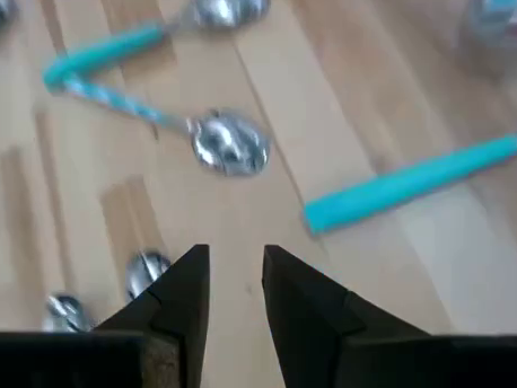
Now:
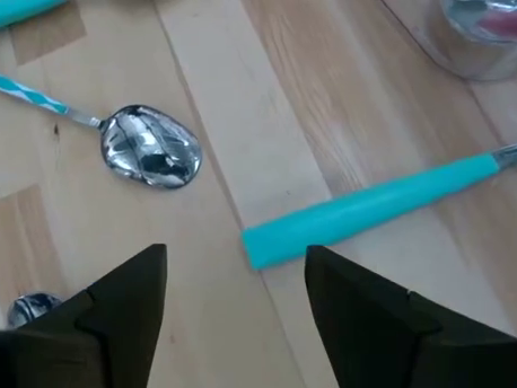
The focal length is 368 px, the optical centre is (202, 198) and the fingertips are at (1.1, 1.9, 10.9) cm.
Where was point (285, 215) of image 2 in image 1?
[336, 192]
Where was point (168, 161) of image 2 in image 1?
[242, 155]
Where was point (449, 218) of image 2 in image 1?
[479, 189]
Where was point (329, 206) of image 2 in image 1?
[372, 185]
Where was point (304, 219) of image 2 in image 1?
[352, 195]
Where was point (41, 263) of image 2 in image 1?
[147, 236]
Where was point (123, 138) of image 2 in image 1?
[208, 138]
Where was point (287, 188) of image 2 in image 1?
[340, 170]
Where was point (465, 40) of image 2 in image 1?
[491, 47]
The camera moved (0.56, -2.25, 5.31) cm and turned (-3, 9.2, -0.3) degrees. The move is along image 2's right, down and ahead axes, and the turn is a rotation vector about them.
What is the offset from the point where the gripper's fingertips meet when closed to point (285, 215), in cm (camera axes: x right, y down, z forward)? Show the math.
In image 1: (336, 192)
Lens distortion: small
Corrected for the turn = (336, 192) rotated by (3, -9.2, 0.3) degrees = (273, 174)
Disparity in y = 174 − 215 = -41 px
Pixels from centre = 174 − 198 = -24 px
Depth = (focal length × move down − pixels from centre × move ahead) / disparity = (368 × (-2.25) − (-24) × 5.31) / (-41) = (-828 − (-127.44)) / (-41) = -700.56 / (-41) = 17.1 cm
Right of the camera = (x − centre x) × depth / focal length = (285 − 202) × 17.1 / 368 = 3.9 cm
Down from the camera = (y − centre y) × depth / focal length = (215 − 198) × 17.1 / 368 = 0.8 cm
Offset = (right, down, depth) − fingertips = (3.9, 0.8, 17.1) − (1.1, 1.9, 10.9) = (2.8, -1.1, 6.2) cm
If I closed now, would that point be between the fingertips? no
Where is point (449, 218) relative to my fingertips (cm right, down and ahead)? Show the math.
In image 1: (479, 189)
Lens distortion: small
Corrected for the turn = (479, 189) rotated by (3, -9.2, 0.3) degrees = (396, 173)
Disparity in x = 396 − 449 = -53 px
Pixels from centre = 396 − 202 = 194 px
Depth = (focal length × move right − pixels from centre × move ahead) / disparity = (368 × 0.56 − 194 × 5.31) / (-53) = (206.08 − 1030.14) / (-53) = -824.06 / (-53) = 15.5 cm
Right of the camera = (x − centre x) × depth / focal length = (449 − 202) × 15.5 / 368 = 10.4 cm
Down from the camera = (y − centre y) × depth / focal length = (218 − 198) × 15.5 / 368 = 0.8 cm
Offset = (right, down, depth) − fingertips = (10.4, 0.8, 15.5) − (1.1, 1.9, 10.9) = (9.3, -1.1, 4.6) cm
If I closed now, would that point be between the fingertips? no
